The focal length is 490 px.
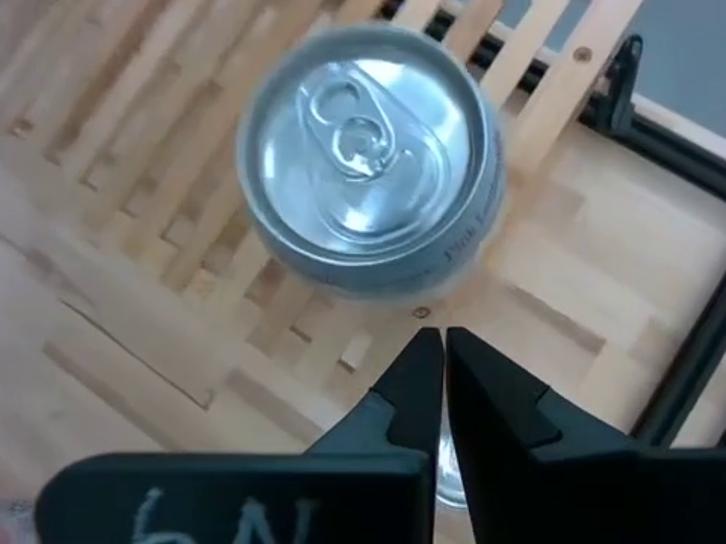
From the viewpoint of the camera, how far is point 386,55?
0.139 meters

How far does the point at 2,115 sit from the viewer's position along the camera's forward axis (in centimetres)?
27.3

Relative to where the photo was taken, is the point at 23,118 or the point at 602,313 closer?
the point at 23,118

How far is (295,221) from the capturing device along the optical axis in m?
0.141

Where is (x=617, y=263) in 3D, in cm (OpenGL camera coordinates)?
(19.5, 0.6, -36.0)

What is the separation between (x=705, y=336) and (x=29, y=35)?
0.457m

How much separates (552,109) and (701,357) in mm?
229

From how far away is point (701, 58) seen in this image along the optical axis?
113.6cm

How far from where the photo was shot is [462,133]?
137 millimetres

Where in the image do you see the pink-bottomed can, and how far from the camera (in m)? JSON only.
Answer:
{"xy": [371, 163], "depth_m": 0.138}

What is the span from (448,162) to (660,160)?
0.305m

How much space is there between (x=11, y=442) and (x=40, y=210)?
0.199 m

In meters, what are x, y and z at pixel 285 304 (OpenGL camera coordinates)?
(-0.035, -0.015, -0.232)

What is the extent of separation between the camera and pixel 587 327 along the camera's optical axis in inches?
14.13

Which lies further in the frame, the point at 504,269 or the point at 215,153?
the point at 504,269

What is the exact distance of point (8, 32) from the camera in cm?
27.8

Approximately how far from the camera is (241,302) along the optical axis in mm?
236
